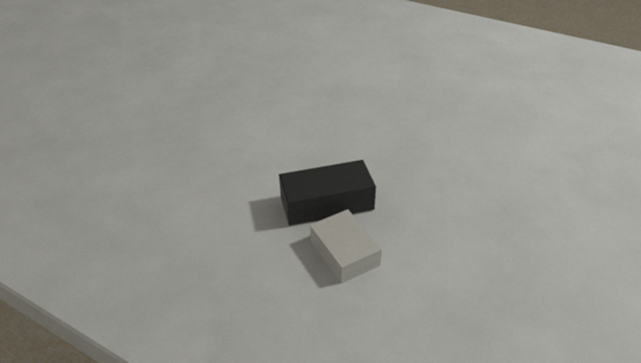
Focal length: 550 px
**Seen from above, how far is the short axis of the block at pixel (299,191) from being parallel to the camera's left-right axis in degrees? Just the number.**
77

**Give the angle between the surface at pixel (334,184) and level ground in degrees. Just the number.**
0

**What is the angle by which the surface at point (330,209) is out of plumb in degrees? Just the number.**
0

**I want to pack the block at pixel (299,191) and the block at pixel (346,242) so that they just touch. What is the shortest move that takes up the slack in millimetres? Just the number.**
10

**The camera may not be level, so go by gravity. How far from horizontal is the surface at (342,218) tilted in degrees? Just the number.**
0

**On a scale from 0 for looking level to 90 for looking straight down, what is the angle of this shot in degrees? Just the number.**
42

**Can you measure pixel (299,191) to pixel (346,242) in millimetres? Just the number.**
56

